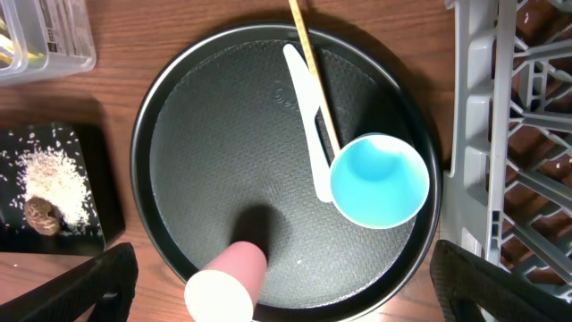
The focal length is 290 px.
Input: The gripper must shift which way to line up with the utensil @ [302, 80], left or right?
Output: right
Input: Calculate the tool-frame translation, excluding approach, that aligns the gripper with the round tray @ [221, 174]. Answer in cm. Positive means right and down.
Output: -7.8, 9.4
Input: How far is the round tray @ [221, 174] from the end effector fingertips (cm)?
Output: 27.4
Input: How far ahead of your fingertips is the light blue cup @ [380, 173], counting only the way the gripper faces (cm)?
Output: 19.4
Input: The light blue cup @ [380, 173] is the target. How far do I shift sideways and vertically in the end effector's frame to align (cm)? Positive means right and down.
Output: 9.8, 6.6
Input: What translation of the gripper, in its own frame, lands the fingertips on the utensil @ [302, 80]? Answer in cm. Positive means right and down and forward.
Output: 1.8, -2.1, 23.5
